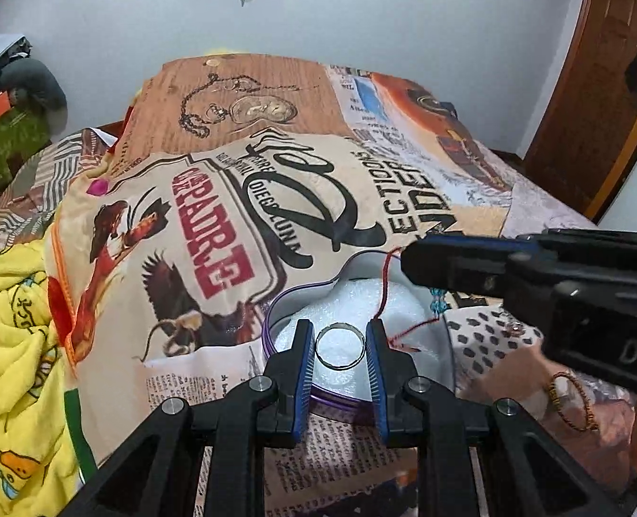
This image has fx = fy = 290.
Q: Looking at this photo, is the spot at x=334, y=157 or the spot at x=424, y=165 farther from where the picture was taken? Use a full sentence.
A: As for the spot at x=334, y=157 and the spot at x=424, y=165, the farther away is the spot at x=424, y=165.
Q: what's the real distance the spot at x=413, y=20 to the heart-shaped tin at x=293, y=304
Use a full sentence.
A: The direct distance between the spot at x=413, y=20 and the heart-shaped tin at x=293, y=304 works out to 1564 millimetres.
Q: Out of the heart-shaped tin at x=293, y=304 and the spot at x=413, y=20, which one is the farther away? Use a full sentence.
A: Of the heart-shaped tin at x=293, y=304 and the spot at x=413, y=20, the one sitting further away is the spot at x=413, y=20.
Q: Which sits further from the lens, the spot at x=556, y=328 or the spot at x=258, y=221? Use a full sentence.
A: Between the spot at x=258, y=221 and the spot at x=556, y=328, the object deeper in the scene is the spot at x=258, y=221.
